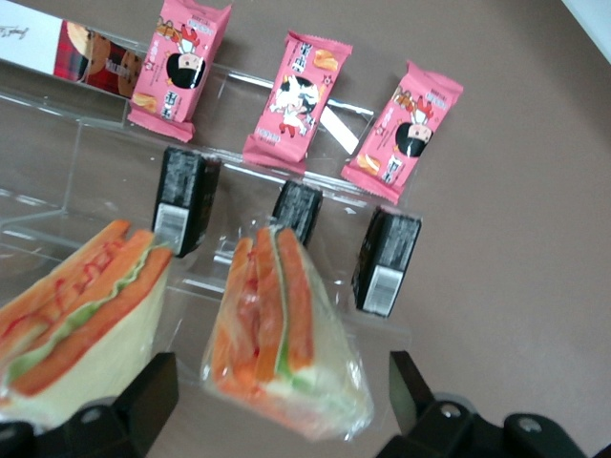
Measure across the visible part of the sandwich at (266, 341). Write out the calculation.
Real size ≈ 11.7 cm
Opposite edges: (230, 266), (313, 439)
Size in pixels = sqrt((313 - 230)^2 + (439 - 266)^2) = 192 px
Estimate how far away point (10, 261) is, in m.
0.388
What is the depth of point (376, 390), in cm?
42.1
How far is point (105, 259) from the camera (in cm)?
21.0
